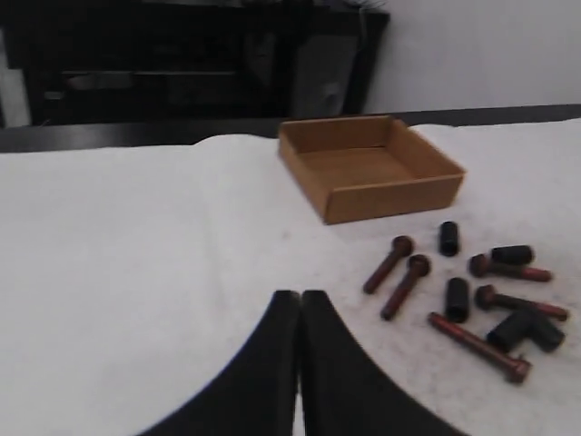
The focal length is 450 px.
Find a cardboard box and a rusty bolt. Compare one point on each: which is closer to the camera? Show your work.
Cardboard box: at (359, 167), depth ~ 51.6 cm
Rusty bolt: at (487, 299), depth ~ 34.0 cm
Compare the depths: 34.0 < 51.6
Closer: rusty bolt
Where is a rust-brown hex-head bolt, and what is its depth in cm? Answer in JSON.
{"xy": [402, 245], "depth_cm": 39.4}
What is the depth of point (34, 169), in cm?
44.7
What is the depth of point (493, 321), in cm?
33.7
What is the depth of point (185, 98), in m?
1.837
